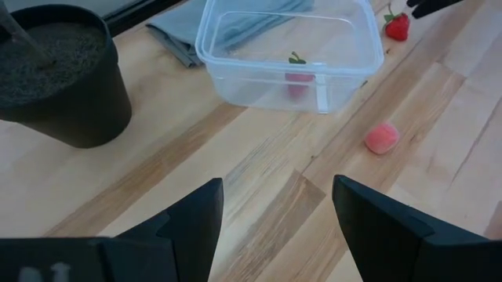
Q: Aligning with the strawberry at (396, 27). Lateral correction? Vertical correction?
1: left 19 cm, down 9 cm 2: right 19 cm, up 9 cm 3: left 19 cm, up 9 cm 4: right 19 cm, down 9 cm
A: 2: right 19 cm, up 9 cm
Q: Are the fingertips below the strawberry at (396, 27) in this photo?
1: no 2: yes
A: 2: yes
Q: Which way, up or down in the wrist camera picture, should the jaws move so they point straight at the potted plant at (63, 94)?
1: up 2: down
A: 1: up
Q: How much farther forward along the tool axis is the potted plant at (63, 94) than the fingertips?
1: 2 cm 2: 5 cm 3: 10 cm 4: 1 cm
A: 3: 10 cm
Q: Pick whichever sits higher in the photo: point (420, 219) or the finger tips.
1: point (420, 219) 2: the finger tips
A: 2: the finger tips
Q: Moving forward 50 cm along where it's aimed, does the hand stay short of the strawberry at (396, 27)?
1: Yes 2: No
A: 2: No
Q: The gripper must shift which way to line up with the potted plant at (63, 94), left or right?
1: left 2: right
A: 1: left
